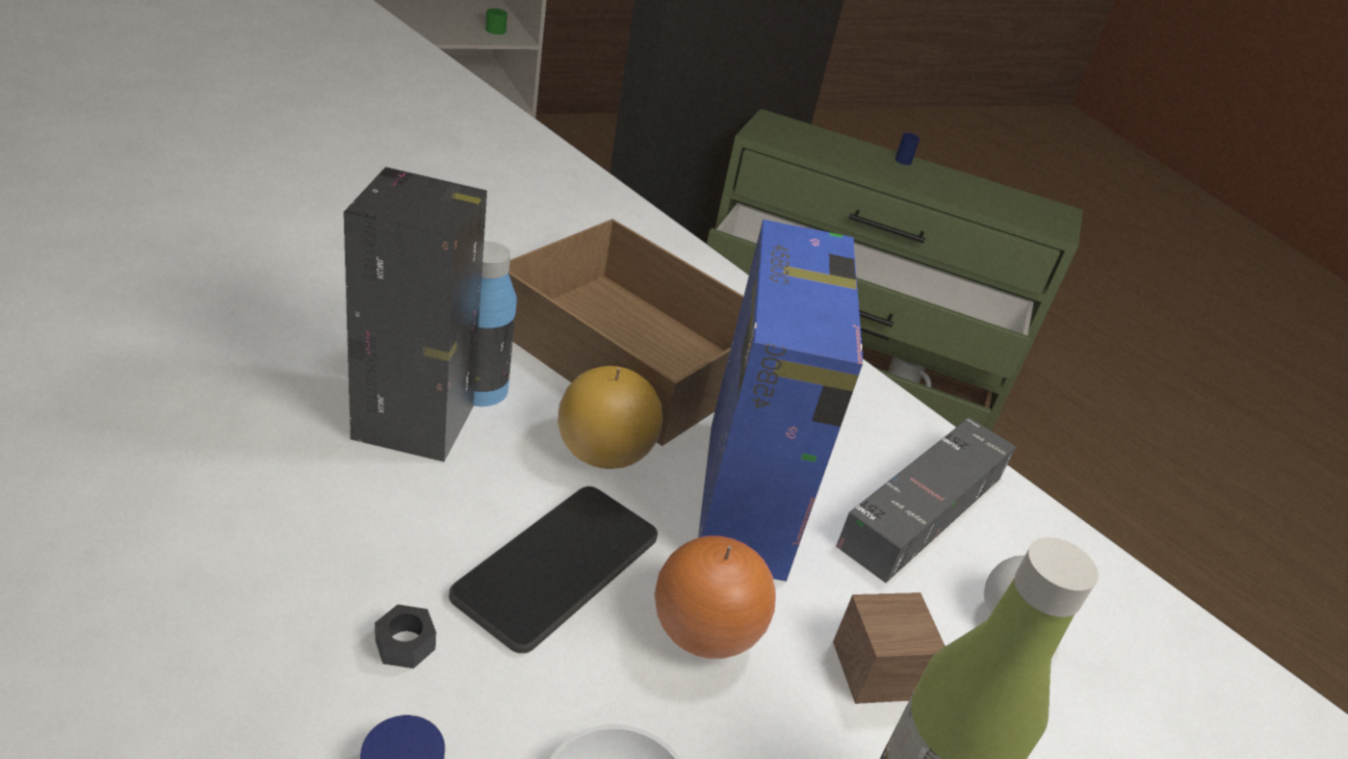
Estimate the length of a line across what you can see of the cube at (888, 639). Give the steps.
Physical size ≈ 6.6 cm
Endpoints: (886, 593), (892, 701)
Size in pixels = √((892 - 886)² + (701 - 593)²) = 108 px
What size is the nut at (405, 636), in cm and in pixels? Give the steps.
Physical size ≈ 3.7 cm
Endpoints: (405, 605), (405, 667)
Size in pixels = 667 - 605 = 62 px
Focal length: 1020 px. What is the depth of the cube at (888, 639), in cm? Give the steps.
Depth = focal length · physical size / size in pixels = 1020 · 6.6 / 108 = 62.3 cm
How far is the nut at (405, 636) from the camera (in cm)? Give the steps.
Depth = focal length · physical size / size in pixels = 1020 · 3.7 / 62 = 60.9 cm
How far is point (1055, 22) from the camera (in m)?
3.893
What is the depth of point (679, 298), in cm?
93.0
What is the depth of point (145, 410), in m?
0.741
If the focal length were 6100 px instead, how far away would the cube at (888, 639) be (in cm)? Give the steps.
Depth = focal length · physical size / size in pixels = 6100 · 6.6 / 108 = 372.8 cm
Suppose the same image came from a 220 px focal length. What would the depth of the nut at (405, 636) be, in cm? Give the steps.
Depth = focal length · physical size / size in pixels = 220 · 3.7 / 62 = 13.1 cm
